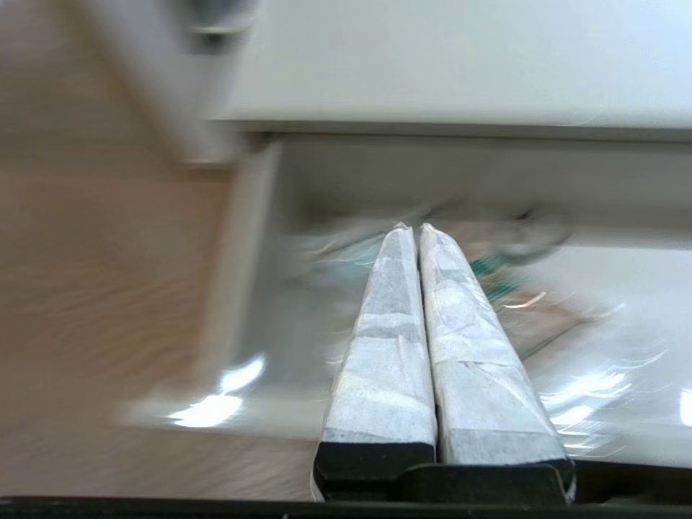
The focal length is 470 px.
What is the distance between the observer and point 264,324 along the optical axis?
476 millimetres

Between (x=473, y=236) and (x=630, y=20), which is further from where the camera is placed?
(x=473, y=236)

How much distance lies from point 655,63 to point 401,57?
0.767ft

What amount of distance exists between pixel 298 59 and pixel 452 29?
0.157 metres

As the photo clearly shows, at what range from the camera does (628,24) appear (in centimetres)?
43.6

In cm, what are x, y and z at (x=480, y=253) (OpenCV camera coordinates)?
(17.2, -0.7, 59.0)

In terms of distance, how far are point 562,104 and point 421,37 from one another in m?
0.157

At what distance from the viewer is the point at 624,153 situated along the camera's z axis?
48.8cm

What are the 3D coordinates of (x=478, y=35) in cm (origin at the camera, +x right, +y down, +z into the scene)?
(13.1, -22.1, 45.9)

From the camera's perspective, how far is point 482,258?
588 mm

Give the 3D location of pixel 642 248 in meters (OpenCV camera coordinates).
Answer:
(0.368, -0.014, 0.559)

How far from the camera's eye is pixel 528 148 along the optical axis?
50.2 cm

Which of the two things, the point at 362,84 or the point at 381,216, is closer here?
the point at 362,84

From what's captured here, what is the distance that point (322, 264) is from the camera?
0.622 metres

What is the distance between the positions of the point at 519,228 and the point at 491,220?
3.6 cm

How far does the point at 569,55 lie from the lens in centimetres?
43.0

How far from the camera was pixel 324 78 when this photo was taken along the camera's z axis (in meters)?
0.466

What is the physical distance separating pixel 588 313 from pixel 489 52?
0.316 meters

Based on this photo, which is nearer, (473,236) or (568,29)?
(568,29)

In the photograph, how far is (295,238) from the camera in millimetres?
572

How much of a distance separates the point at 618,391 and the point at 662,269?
0.166 meters
